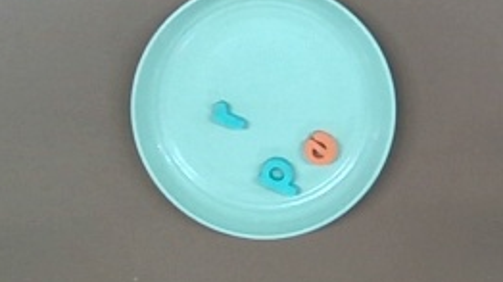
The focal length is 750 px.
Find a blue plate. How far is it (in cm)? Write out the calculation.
Pixel: (262, 93)
Edges: (131, 109), (394, 109)
Size in the image = 394 - 131 = 263 px
True size ≈ 19.9 cm
Depth = focal length · true size / size in the image = 750 · 19.9 / 263 = 56.7 cm
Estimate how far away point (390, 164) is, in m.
0.589
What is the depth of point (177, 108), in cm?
57.5
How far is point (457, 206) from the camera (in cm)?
59.3
